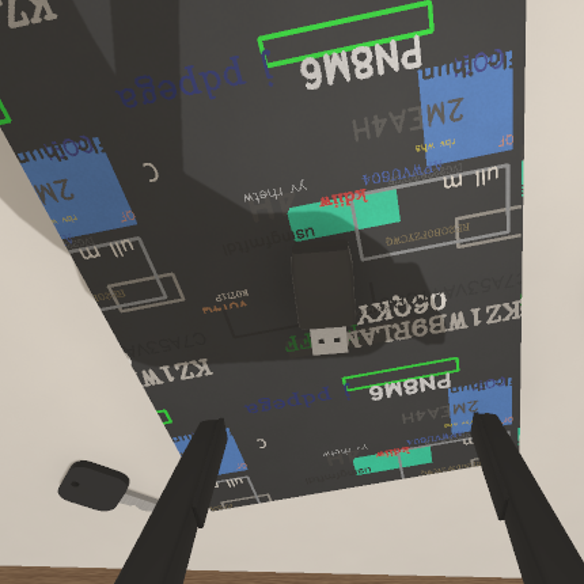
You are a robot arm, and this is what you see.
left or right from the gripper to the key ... left
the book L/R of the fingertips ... left
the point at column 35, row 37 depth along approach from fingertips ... 0.032 m
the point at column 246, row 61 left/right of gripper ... left
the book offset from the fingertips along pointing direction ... 0.035 m
